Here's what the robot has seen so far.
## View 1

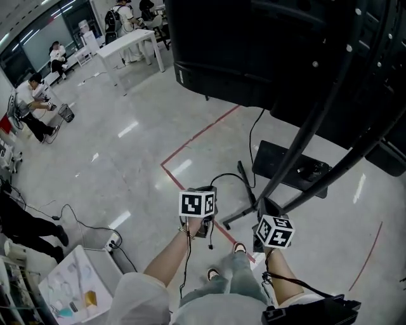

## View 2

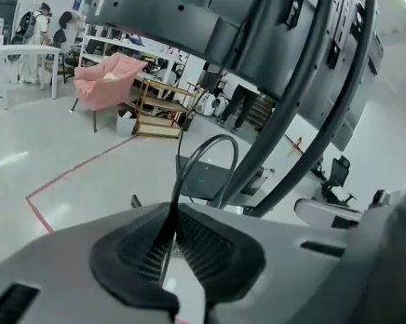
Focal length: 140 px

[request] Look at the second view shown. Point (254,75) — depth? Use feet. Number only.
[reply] 1.0
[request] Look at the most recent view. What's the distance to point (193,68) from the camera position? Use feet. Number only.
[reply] 6.3
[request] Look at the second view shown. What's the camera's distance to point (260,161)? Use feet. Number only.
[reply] 1.2
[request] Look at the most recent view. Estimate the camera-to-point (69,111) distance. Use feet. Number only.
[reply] 4.2
